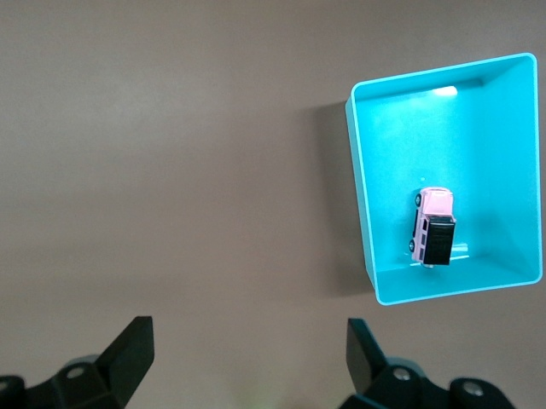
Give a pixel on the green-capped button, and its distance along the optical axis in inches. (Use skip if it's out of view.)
skip
Do you have the bin in sight? Return a boolean.
True
How far off is the jeep from whoever took this picture? A rough figure will do. (Use skip if it's out of view.)
Approximately 20 inches.
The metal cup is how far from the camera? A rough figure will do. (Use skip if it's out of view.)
skip
What depth would a depth sensor at the camera report for pixel (515,350)? A rough figure will do.
Approximately 23 inches.
